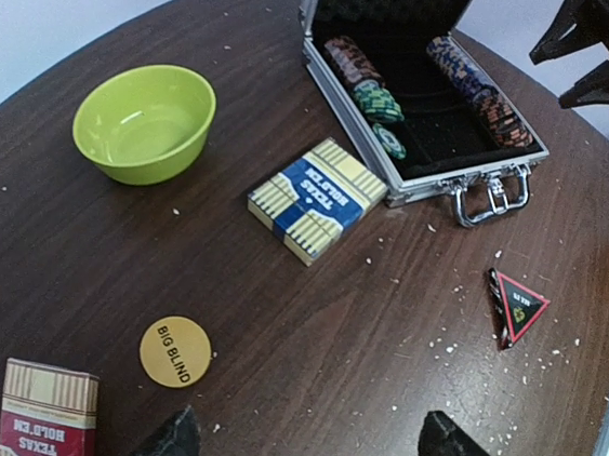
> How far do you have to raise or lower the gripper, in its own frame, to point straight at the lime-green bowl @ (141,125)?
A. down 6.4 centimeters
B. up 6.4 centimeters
B. up 6.4 centimeters
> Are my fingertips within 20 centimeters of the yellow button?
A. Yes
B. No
A. Yes
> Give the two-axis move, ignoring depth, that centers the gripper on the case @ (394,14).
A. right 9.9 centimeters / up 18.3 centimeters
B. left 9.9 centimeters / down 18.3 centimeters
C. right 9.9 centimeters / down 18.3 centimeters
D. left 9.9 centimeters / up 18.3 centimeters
A. right 9.9 centimeters / up 18.3 centimeters
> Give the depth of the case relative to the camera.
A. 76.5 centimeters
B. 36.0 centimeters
B. 36.0 centimeters
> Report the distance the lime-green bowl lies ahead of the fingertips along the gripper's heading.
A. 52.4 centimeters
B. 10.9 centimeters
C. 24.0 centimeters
C. 24.0 centimeters
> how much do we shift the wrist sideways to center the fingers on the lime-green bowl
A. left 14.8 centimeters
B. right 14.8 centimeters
A. left 14.8 centimeters
